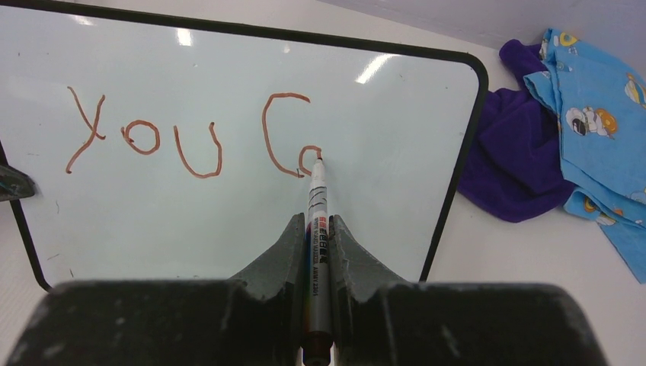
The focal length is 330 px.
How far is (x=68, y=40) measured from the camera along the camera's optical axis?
17.8 cm

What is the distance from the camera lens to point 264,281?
0.08m

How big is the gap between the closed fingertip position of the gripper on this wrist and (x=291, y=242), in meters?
0.04

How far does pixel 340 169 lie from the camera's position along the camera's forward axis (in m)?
0.22

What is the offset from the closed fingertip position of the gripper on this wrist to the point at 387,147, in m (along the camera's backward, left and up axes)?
(-0.066, -0.045, 0.041)

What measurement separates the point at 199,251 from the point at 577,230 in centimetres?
39.4

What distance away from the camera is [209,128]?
20.5 cm

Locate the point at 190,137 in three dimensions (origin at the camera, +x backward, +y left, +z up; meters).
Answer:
(-0.207, 0.082, 0.029)

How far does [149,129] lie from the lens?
0.665 feet

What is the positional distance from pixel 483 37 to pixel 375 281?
54.3cm

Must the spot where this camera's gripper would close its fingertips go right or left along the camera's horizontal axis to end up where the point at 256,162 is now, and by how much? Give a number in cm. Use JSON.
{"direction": "left", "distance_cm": 4.1}

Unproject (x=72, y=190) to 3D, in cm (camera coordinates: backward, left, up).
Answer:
(-21.9, 16.7, -0.4)

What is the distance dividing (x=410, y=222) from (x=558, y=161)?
0.23 metres

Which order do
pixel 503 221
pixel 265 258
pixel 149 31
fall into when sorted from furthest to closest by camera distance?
pixel 503 221
pixel 149 31
pixel 265 258

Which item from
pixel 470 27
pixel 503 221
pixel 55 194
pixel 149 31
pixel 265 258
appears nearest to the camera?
pixel 265 258

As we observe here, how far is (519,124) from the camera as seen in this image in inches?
14.31

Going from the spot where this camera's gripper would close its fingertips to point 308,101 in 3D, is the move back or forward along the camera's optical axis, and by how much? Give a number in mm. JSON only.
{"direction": "forward", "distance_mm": 51}

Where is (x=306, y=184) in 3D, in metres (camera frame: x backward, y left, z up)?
(-0.226, 0.010, 0.000)

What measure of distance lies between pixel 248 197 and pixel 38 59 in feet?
0.46

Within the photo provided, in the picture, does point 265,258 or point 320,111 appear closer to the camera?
point 265,258

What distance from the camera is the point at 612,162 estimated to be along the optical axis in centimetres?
37.3

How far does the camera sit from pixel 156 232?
9.26 inches

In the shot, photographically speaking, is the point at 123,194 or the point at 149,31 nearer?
the point at 149,31

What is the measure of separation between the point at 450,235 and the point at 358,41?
0.24m

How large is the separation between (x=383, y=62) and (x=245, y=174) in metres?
0.11

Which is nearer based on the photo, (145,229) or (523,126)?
(145,229)

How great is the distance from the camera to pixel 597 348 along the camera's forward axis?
1.20 inches
